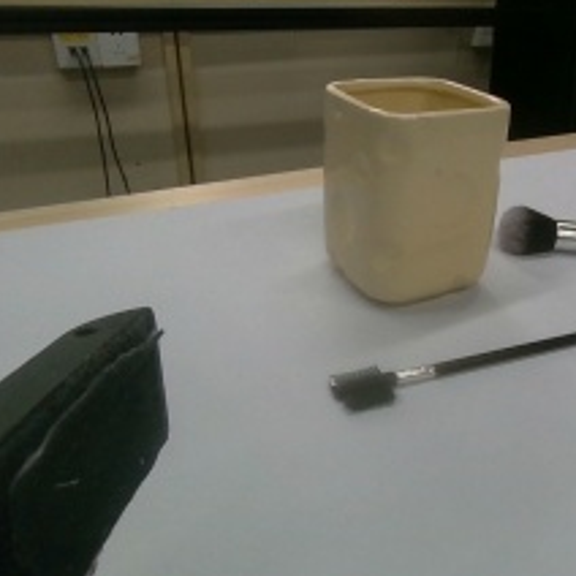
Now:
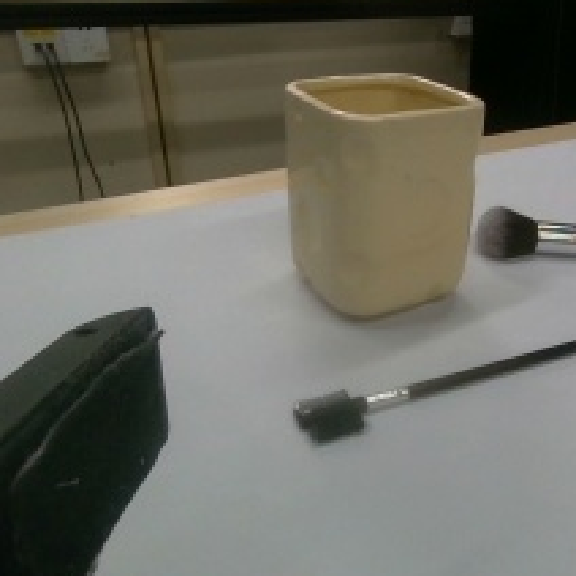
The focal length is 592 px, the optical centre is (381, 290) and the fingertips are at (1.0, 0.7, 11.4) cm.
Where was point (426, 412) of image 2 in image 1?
[452, 388]
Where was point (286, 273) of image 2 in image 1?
[319, 262]
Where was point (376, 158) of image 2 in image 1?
[410, 154]
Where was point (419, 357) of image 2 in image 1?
[445, 340]
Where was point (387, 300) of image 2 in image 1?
[415, 287]
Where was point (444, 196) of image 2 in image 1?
[471, 192]
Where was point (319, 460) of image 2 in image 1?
[352, 428]
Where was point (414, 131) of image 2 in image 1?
[446, 129]
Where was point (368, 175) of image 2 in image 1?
[402, 169]
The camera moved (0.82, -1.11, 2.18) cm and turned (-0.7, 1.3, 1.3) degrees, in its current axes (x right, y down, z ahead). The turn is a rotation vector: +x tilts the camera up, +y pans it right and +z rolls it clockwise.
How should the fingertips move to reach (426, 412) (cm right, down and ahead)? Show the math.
Match in image 1: (452, 388)
Lens distortion: small
Without the rotation = (452, 388) rotated by (0.7, -1.3, -1.3) degrees = (440, 379)
Parallax in y = 379 - 412 = -33 px
Pixels from centre = 379 - 290 = 89 px
Depth = (focal length * move down - pixels from centre * move ahead) / parallax = (592 * (-1.11) - 89 * 2.18) / (-33) = (-657.12 - 194.02) / (-33) = -851.14 / (-33) = 25.8 cm
Right of the camera = (x - centre x) * depth / focal length = (426 - 381) * 25.8 / 592 = 2.0 cm
Down from the camera = (y - centre y) * depth / focal length = (412 - 290) * 25.8 / 592 = 5.3 cm
Offset = (right, down, depth) - fingertips = (2.0, 5.3, 25.8) - (1.0, 0.7, 11.4) = (1.0, 4.6, 14.4) cm
Between the fingers? no
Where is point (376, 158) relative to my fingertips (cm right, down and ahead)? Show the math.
Match in image 1: (410, 154)
Lens distortion: small
Without the rotation = (410, 154) rotated by (0.7, -1.3, -1.3) degrees = (393, 146)
Parallax in x = 393 - 376 = 17 px
Pixels from centre = 393 - 381 = 12 px
Depth = (focal length * move right - pixels from centre * move ahead) / parallax = (592 * 0.82 - 12 * 2.18) / 17 = (485.44 - 26.16) / 17 = 459.28 / 17 = 27.0 cm
Right of the camera = (x - centre x) * depth / focal length = (376 - 381) * 27.0 / 592 = -0.2 cm
Down from the camera = (y - centre y) * depth / focal length = (158 - 290) * 27.0 / 592 = -6.0 cm
Offset = (right, down, depth) - fingertips = (-0.2, -6.0, 27.0) - (1.0, 0.7, 11.4) = (-1.2, -6.7, 15.6) cm
Between the fingers? no
